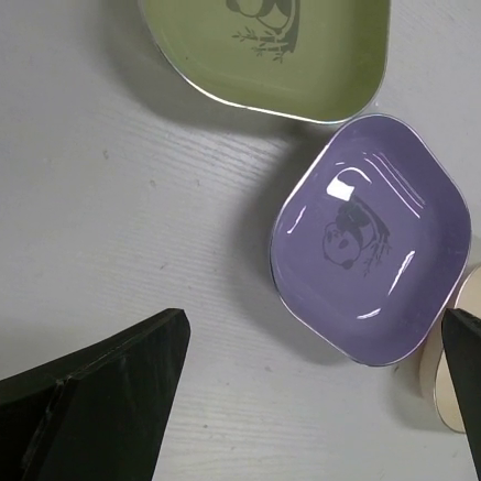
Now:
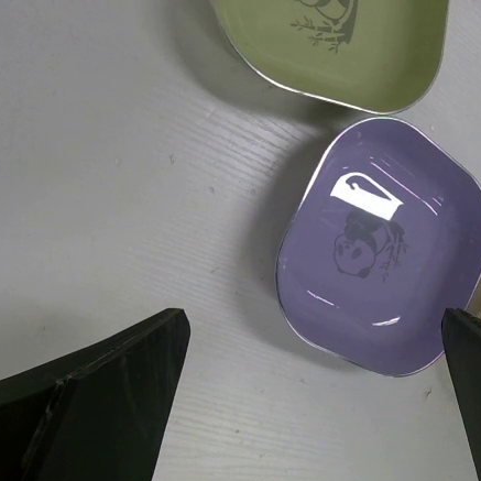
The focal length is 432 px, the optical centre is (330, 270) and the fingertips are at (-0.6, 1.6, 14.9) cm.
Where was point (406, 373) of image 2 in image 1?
[385, 363]
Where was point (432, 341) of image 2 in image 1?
[408, 335]
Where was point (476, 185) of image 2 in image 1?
[455, 189]
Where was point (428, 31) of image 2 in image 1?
[372, 35]
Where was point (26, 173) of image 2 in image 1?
out of view
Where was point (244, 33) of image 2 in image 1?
[181, 46]
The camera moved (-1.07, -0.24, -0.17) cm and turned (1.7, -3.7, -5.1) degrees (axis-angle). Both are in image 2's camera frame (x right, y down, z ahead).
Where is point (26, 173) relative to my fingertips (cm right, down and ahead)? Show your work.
In image 1: out of view, so can't triangulate
Depth ≈ 19.9 cm
Right of the camera ≈ -14.2 cm
Down from the camera ≈ -4.5 cm
From the fingertips = (right, down, depth) - fingertips = (-14.2, -4.5, 19.9) - (-0.6, 1.6, 14.9) = (-13.6, -6.1, 5.0) cm
Would the fingertips close on that exact spot? no
